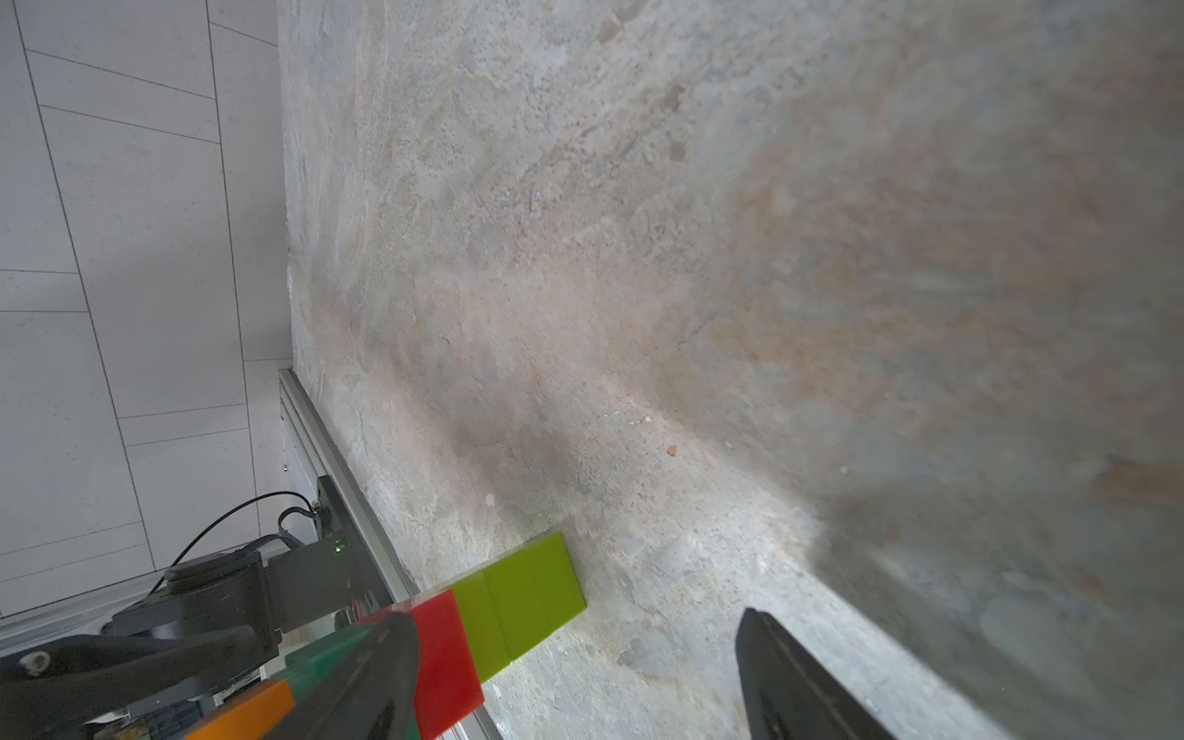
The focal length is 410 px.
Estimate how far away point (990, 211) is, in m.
0.08
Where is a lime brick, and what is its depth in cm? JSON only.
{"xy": [524, 620], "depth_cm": 15.6}
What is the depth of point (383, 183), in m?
0.27
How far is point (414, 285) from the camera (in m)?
0.25
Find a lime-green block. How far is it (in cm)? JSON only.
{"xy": [470, 589], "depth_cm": 14.7}
